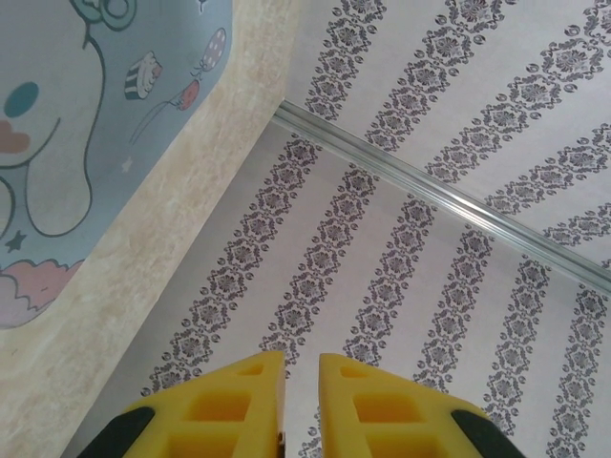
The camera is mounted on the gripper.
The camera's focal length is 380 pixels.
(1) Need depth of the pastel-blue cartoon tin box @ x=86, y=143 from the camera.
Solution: 9.7 centimeters.
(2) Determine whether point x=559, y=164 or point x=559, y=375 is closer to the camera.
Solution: Point x=559, y=164.
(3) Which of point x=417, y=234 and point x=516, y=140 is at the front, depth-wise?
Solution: Point x=516, y=140.
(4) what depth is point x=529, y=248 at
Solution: 76.3 centimeters.
